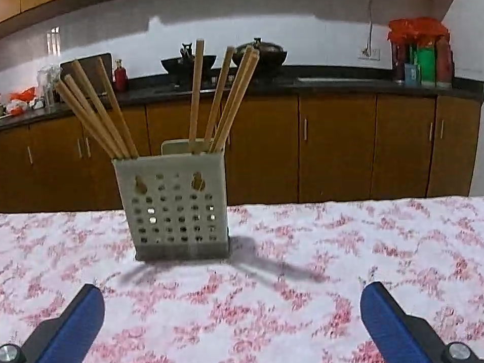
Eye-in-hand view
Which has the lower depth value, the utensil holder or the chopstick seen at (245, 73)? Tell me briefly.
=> That's the chopstick.
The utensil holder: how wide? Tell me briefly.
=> The utensil holder: about 13.0 centimeters.
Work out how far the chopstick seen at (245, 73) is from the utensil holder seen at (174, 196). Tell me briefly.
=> They're about 16.8 centimeters apart.
